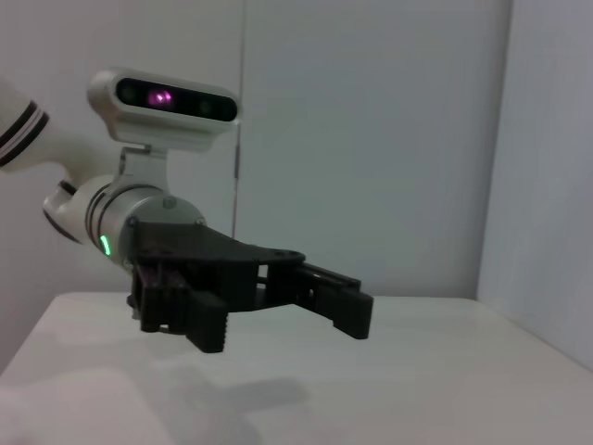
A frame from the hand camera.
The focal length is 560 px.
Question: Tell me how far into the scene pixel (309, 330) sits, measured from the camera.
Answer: 682 mm

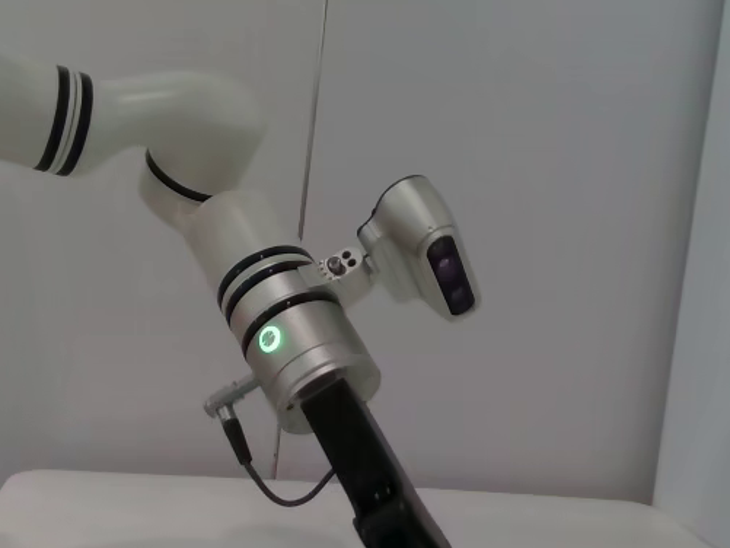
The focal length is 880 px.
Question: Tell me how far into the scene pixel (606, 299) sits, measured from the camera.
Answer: 846 mm

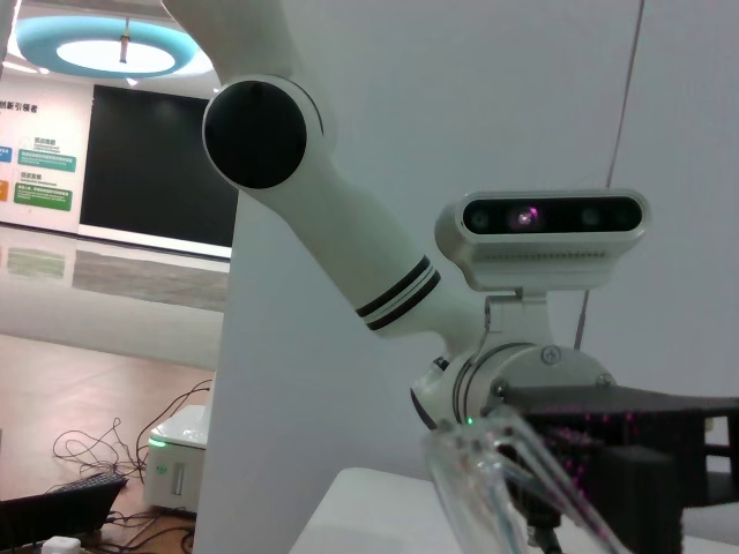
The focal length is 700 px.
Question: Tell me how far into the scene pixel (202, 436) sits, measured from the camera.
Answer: 1848 mm

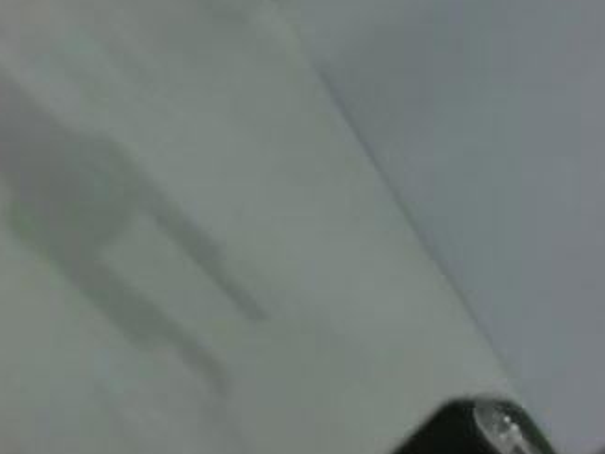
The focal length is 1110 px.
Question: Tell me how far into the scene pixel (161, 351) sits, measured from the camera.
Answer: 338 mm

